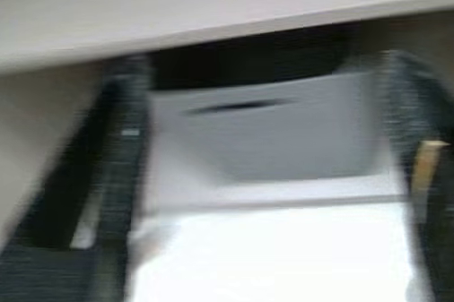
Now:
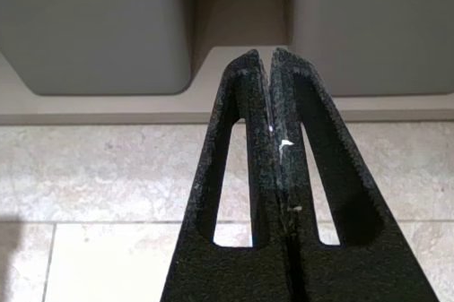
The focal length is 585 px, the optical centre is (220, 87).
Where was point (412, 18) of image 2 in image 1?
out of view
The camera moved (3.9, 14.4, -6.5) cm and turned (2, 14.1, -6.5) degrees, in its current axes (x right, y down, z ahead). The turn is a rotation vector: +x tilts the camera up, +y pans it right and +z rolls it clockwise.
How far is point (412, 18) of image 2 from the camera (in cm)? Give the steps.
In image 1: out of view, so can't triangulate
Estimated depth ≈ 62.2 cm
